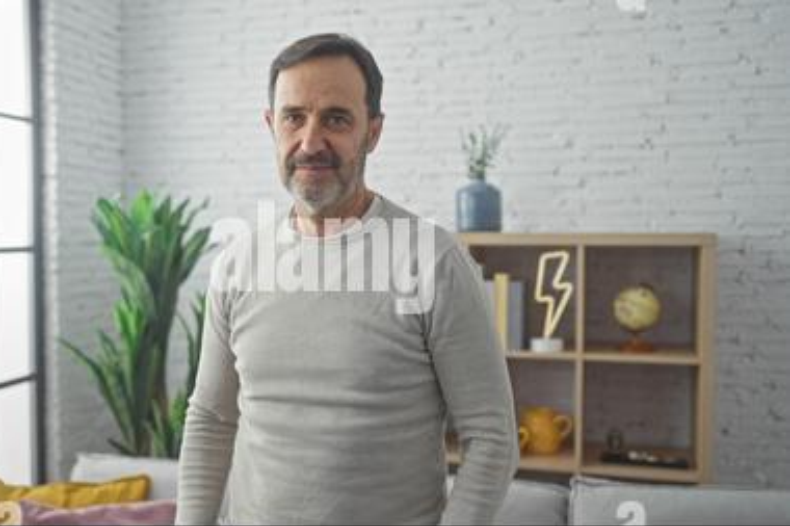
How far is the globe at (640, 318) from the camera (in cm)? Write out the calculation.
Edges: (638, 284), (638, 352)
True size: about 23.3 cm
Size in pixels = 352 - 284 = 68 px
Focal length: about 870 px
Depth = focal length * true size / size in pixels = 870 * 23.3 / 68 = 298.1 cm
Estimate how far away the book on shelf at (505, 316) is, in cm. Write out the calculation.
Edges: (500, 273), (522, 349)
True size: about 27.3 cm
Size in pixels = sqrt((522 - 500)^2 + (349 - 273)^2) = 79 px
Depth = focal length * true size / size in pixels = 870 * 27.3 / 79 = 300.6 cm
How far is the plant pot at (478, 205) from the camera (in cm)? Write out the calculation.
Edges: (478, 179), (478, 232)
True size: about 18.3 cm
Size in pixels = 232 - 179 = 53 px
Depth = focal length * true size / size in pixels = 870 * 18.3 / 53 = 300.4 cm
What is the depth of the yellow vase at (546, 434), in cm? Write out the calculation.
Edges: (518, 430), (573, 430)
True size: about 19.1 cm
Size in pixels = 573 - 518 = 55 px
Depth = focal length * true size / size in pixels = 870 * 19.1 / 55 = 302.1 cm
